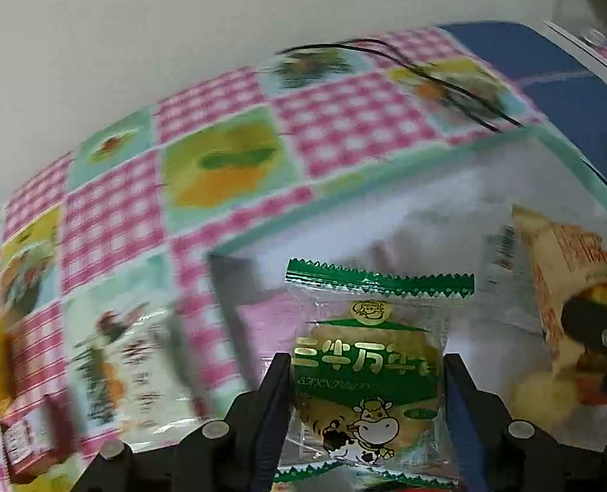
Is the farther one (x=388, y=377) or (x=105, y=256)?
(x=105, y=256)

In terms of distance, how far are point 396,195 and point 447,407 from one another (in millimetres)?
182

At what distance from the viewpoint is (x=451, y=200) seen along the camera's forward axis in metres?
0.25

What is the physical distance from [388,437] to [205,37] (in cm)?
41.8

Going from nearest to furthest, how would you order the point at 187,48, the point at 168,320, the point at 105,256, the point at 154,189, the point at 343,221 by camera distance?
the point at 168,320 → the point at 343,221 → the point at 105,256 → the point at 154,189 → the point at 187,48

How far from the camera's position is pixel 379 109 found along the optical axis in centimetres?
31.0

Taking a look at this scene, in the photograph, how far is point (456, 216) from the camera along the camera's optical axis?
240mm

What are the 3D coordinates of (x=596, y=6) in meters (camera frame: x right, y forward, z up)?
(0.568, 0.424, 0.528)

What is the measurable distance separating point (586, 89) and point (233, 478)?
50.9cm

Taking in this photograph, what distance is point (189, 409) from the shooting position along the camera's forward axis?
0.19 metres

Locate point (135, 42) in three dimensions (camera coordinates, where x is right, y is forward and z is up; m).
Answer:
(-0.198, 0.324, 0.227)

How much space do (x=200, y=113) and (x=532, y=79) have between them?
376 millimetres

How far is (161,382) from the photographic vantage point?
19.7cm

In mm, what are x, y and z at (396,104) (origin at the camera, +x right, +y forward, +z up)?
(83, 311, 135)

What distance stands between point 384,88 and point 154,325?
0.963ft

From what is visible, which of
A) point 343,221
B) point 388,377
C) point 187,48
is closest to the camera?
point 388,377

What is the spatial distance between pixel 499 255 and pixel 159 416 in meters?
0.24

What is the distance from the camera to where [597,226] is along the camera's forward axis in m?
0.21

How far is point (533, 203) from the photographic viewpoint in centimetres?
23.5

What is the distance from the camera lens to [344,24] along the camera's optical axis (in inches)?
15.35

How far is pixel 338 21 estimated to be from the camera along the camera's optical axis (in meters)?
0.38

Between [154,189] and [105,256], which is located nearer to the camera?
[105,256]

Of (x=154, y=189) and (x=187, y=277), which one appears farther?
(x=154, y=189)
